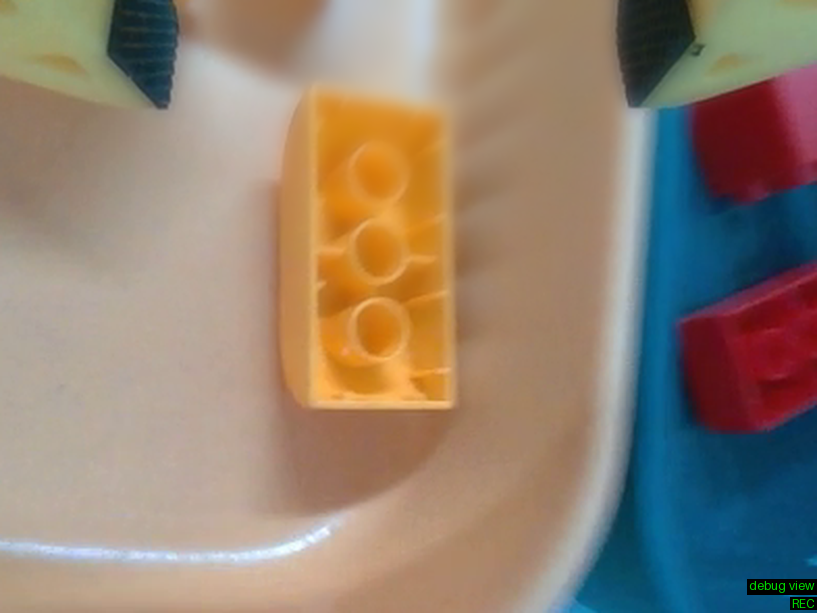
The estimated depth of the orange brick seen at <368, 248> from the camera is 170 millimeters.
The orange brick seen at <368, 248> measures 36 millimeters across.
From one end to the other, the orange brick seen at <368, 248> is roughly 63 millimeters.
